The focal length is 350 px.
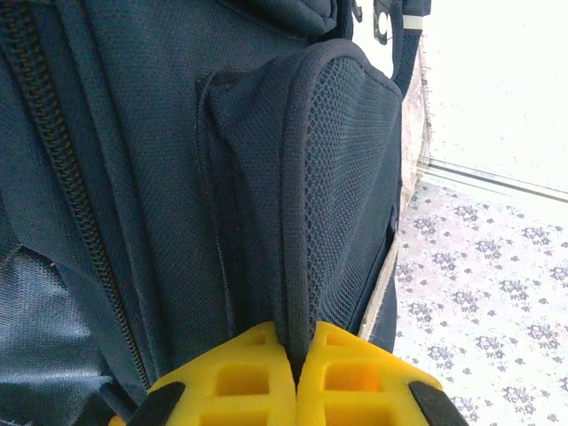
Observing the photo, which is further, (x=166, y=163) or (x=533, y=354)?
(x=533, y=354)

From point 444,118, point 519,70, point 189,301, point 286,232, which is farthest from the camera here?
point 444,118

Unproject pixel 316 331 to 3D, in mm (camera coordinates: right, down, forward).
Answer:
(6, 27, 81)

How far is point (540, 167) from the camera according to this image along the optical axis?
0.623 metres

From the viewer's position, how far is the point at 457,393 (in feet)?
1.949

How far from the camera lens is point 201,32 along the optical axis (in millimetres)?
92

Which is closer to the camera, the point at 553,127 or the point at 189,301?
the point at 189,301

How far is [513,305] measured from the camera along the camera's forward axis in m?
0.620

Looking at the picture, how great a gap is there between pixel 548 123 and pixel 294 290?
629 millimetres

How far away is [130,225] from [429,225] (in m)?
0.741

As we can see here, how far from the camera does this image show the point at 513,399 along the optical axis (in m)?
0.563

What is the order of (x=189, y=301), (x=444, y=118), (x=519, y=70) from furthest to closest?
(x=444, y=118)
(x=519, y=70)
(x=189, y=301)

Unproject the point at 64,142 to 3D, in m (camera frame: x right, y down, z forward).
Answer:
(-0.047, -0.015, 0.072)

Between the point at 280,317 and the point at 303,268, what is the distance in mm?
12

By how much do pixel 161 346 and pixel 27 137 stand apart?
60 mm

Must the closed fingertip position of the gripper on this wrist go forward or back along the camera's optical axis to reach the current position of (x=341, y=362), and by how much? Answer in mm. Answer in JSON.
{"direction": "back", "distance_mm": 23}

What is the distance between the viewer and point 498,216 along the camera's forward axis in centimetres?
69.7

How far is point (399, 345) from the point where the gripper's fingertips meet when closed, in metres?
0.641

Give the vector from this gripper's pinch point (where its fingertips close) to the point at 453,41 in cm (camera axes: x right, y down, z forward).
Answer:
(23.3, -27.8, 39.4)

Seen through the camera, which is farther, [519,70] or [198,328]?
[519,70]

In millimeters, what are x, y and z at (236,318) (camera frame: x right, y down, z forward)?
(-14, 28, 93)

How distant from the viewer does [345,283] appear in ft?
0.350

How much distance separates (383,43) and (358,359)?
23.5 centimetres

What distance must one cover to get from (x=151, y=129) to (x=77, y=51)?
1.9cm

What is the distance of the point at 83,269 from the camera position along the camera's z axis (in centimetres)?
8.5

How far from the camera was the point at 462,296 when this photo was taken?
65.7 cm

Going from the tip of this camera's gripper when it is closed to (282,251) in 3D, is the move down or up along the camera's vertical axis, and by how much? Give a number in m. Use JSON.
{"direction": "up", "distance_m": 0.027}
